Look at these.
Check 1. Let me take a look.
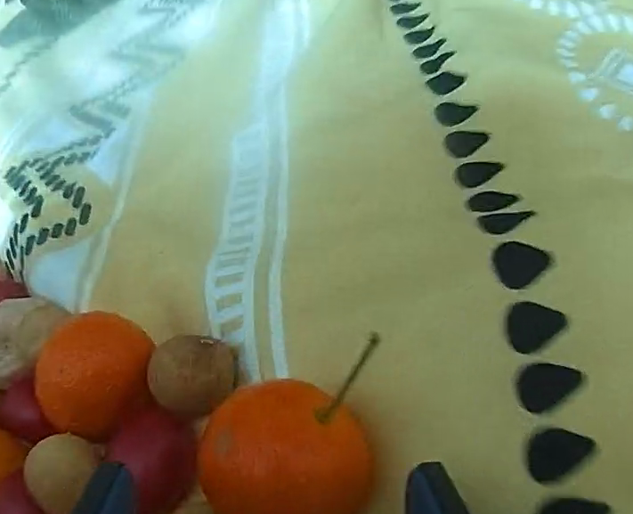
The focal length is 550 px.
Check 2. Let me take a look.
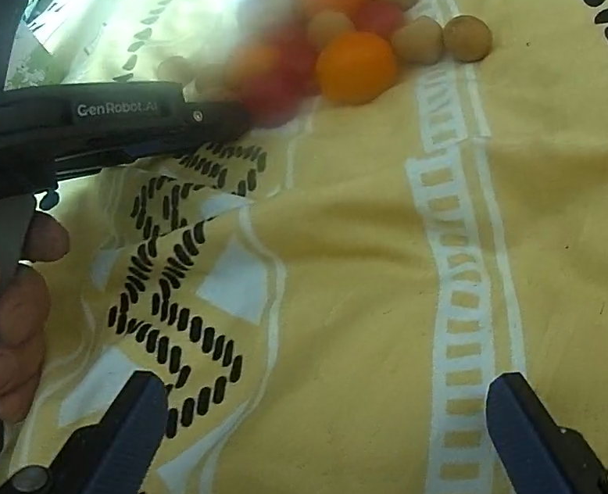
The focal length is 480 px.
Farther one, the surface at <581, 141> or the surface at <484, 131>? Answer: The surface at <484, 131>.
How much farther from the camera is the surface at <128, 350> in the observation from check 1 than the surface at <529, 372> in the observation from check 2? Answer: 36 millimetres.
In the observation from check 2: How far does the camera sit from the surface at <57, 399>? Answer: 161 millimetres.
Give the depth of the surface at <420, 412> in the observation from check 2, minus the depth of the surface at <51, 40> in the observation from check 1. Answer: -296 millimetres.
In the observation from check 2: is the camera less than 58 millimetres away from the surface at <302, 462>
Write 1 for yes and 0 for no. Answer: 0
